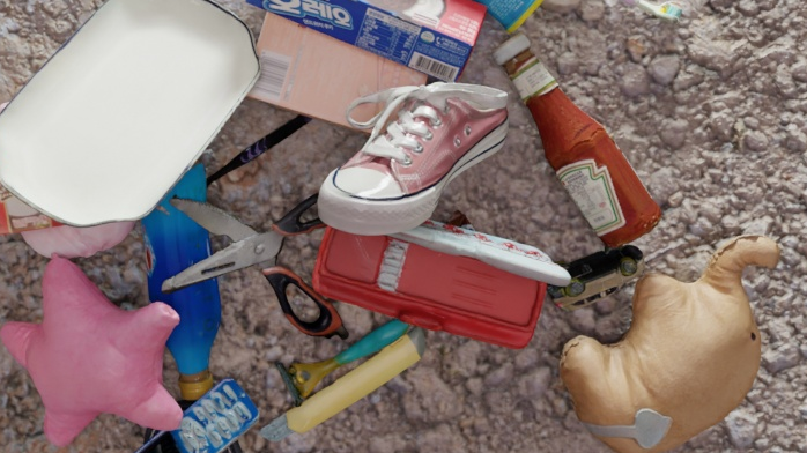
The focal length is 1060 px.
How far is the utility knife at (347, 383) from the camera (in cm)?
96.9
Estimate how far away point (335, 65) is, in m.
0.948
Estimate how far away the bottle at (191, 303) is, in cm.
94.6
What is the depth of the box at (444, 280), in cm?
89.7
